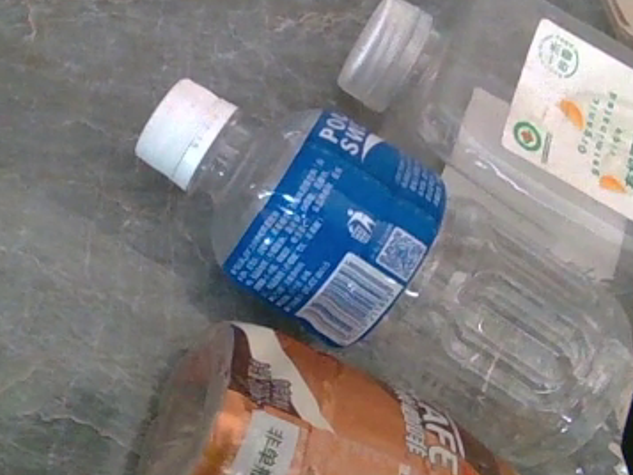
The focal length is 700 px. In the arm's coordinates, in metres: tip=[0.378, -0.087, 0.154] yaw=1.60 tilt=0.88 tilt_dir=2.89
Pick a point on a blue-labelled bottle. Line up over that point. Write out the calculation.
Blue-labelled bottle: pixel (337, 227)
Spot straight below the gripper: (155, 430)
Gap right in the image ≈ 0.043 m
Gap up in the image ≈ 0.052 m
Image right, in the arm's axes = (cos(yaw), sin(yaw)) = (cos(1.60), sin(1.60)) = (-0.029, 1.000)
Image up, in the arm's axes = (-sin(yaw), cos(yaw)) = (-1.000, -0.029)
Move = gap right · image right + gap up · image up = 0.043 · (-0.029, 1.000) + 0.052 · (-1.000, -0.029) = (-0.053, 0.041) m
Target = tip + move = (0.378, -0.087) + (-0.053, 0.041) = (0.325, -0.046) m
Distance to move = √((-0.053)² + 0.041²) = 0.067 m
Lined up before moving (within 0.02 m)? 0.067 ≥ 0.02, so no
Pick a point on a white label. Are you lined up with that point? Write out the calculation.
White label: pixel (589, 121)
Spot straight below the gripper: (155, 430)
Gap right in the image ≈ 0.143 m
Gap up in the image ≈ 0.101 m
Image right, in the arm's axes = (cos(yaw), sin(yaw)) = (cos(1.60), sin(1.60)) = (-0.029, 1.000)
Image up, in the arm's axes = (-sin(yaw), cos(yaw)) = (-1.000, -0.029)
Move = gap right · image right + gap up · image up = 0.143 · (-0.029, 1.000) + 0.101 · (-1.000, -0.029) = (-0.105, 0.140) m
Target = tip + move = (0.378, -0.087) + (-0.105, 0.140) = (0.273, 0.053) m
Distance to move = √((-0.105)² + 0.140²) = 0.175 m
Lined up (within 0.02 m)? 0.175 ≥ 0.02, so no
